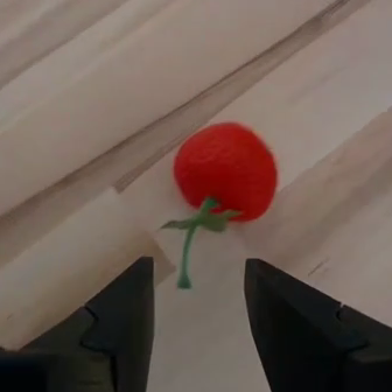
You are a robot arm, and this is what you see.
- the red tomato at pixel (226, 172) separation from fingertips: 4 centimeters
